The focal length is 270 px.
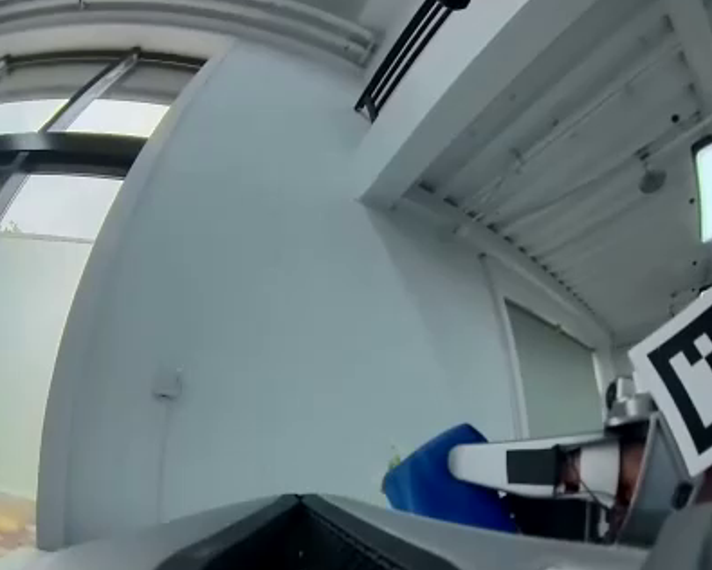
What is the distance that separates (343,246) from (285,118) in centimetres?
103.8

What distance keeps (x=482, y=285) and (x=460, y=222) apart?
0.439 meters

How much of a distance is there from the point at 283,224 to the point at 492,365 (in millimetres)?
1393

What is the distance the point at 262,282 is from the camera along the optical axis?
3.293 ft

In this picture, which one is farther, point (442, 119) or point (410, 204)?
point (410, 204)

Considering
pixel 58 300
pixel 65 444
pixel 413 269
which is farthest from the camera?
pixel 413 269

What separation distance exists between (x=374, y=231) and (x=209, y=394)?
1.140m

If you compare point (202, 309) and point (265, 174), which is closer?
point (202, 309)

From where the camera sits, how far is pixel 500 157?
1622mm

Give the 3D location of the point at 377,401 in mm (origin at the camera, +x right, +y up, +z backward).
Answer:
(98, -447, -1013)

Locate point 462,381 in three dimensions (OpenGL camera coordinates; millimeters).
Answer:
(561, -467, -1341)

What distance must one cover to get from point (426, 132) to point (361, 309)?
0.865m

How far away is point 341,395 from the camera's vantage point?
0.944m

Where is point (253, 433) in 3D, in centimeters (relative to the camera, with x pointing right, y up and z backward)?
(-30.9, -45.6, -71.5)

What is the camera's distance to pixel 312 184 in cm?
144.6

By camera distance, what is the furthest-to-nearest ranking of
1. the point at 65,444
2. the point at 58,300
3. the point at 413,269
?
the point at 413,269
the point at 58,300
the point at 65,444

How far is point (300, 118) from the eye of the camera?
5.788ft

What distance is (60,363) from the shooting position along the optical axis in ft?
1.574

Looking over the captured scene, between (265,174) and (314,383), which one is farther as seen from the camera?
(265,174)

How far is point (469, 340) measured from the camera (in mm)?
1526

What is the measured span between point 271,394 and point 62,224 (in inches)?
56.39

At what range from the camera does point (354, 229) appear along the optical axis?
1.426 metres

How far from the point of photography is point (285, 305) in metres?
1.007
